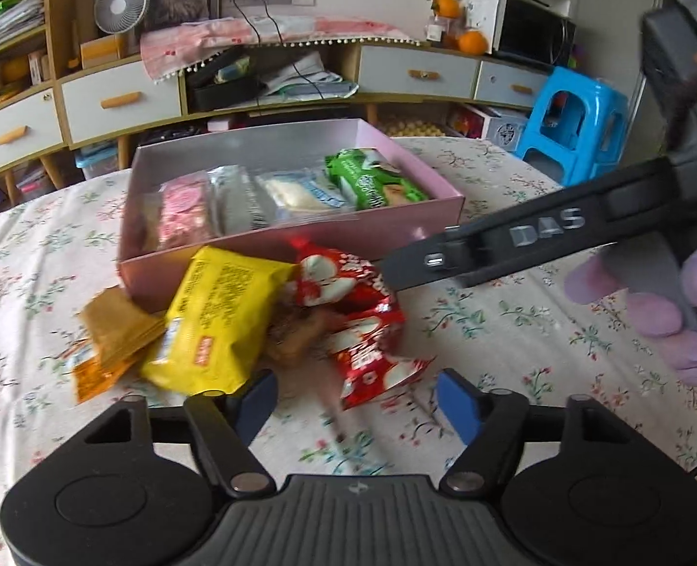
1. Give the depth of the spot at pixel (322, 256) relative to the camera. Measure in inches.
The depth is 8.6 inches.
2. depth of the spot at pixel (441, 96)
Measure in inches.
I'd estimate 45.7 inches.
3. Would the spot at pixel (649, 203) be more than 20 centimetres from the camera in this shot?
No
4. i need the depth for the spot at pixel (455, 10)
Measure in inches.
Looks like 40.0 inches.
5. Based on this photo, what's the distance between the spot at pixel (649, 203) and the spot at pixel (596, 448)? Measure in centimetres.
6.8 centimetres or so.
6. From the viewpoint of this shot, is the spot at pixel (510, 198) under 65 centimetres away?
Yes
